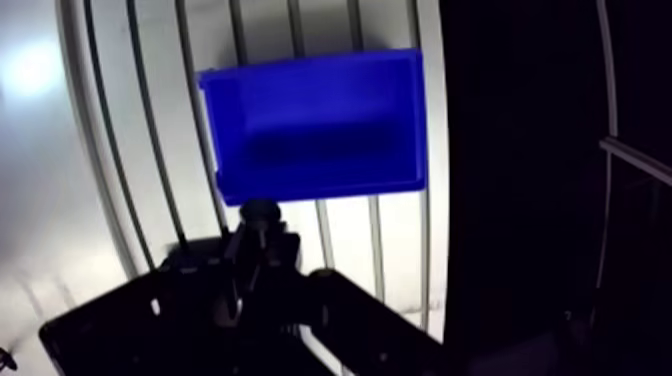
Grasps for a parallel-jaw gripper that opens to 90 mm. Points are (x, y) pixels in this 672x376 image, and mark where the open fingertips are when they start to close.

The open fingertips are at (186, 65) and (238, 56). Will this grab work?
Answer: No

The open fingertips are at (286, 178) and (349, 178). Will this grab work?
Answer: No

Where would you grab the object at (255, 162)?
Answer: [[298, 33], [308, 89]]

